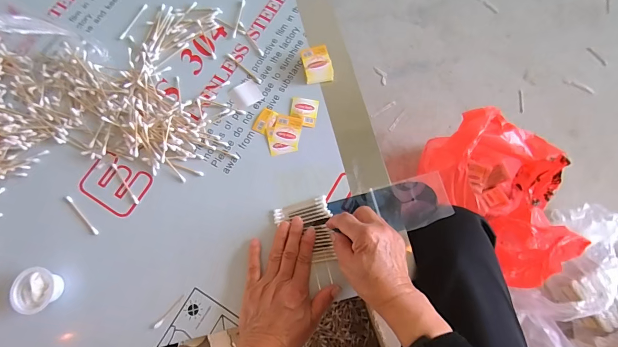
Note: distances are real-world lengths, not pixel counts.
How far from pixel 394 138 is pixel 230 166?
0.61 m

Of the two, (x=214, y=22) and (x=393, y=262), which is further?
(x=214, y=22)

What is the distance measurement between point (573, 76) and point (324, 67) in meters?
0.92

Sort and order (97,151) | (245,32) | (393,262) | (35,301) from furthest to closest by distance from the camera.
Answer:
(245,32), (97,151), (35,301), (393,262)

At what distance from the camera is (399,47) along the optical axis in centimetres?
101.0

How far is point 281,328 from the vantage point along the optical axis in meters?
0.37

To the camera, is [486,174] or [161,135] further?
[486,174]

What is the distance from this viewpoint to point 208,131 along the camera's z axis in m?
0.48

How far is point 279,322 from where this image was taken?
0.37 meters

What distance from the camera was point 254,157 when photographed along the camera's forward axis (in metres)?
0.47

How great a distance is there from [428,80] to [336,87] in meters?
0.61

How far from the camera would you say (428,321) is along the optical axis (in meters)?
0.32

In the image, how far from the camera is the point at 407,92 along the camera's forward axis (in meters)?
0.98

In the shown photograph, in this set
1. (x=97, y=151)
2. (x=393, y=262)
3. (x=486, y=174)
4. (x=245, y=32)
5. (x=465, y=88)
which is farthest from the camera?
(x=465, y=88)

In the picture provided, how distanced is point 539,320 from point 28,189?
0.91 meters

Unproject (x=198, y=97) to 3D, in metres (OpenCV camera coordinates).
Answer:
(-0.165, -0.114, 0.490)

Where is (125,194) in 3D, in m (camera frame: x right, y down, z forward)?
(-0.260, 0.029, 0.461)

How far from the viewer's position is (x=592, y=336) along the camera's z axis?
2.219 ft

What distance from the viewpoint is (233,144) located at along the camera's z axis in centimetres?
47.6

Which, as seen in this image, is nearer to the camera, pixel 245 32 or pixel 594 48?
pixel 245 32

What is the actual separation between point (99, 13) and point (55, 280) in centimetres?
42.1

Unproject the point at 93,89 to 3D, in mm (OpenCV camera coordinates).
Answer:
(-323, -126, 489)

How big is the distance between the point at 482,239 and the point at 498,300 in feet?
0.24
